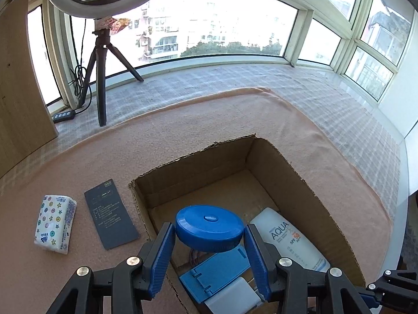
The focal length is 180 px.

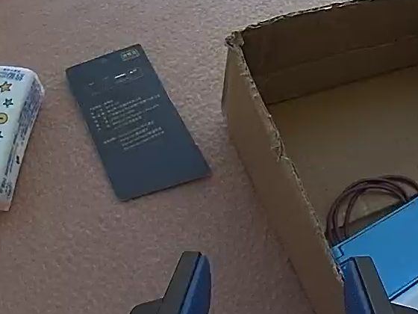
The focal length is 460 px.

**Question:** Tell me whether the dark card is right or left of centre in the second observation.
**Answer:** left

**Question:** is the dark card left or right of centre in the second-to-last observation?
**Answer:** left

